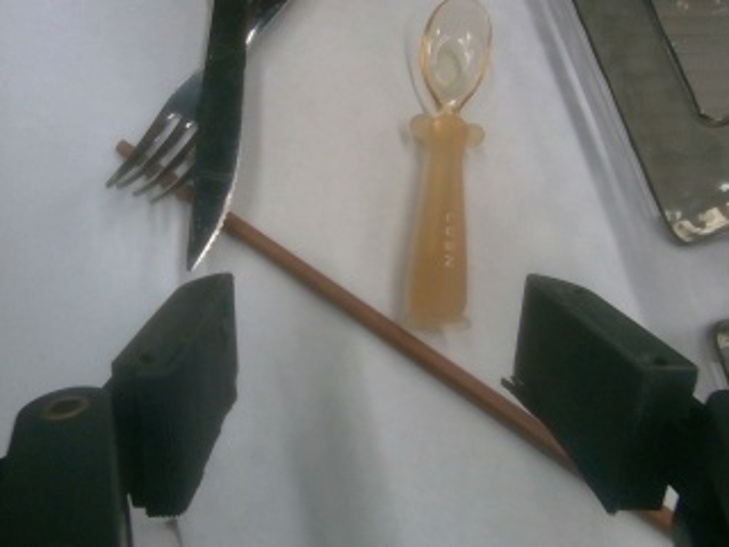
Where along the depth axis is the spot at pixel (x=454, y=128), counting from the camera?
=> about 0.180 m
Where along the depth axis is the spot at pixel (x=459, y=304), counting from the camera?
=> about 0.156 m
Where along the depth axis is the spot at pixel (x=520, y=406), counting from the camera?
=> about 0.167 m
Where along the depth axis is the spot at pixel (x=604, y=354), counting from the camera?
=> about 0.077 m
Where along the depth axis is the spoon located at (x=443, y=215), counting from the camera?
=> about 0.164 m
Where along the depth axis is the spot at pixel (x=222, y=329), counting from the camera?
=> about 0.088 m
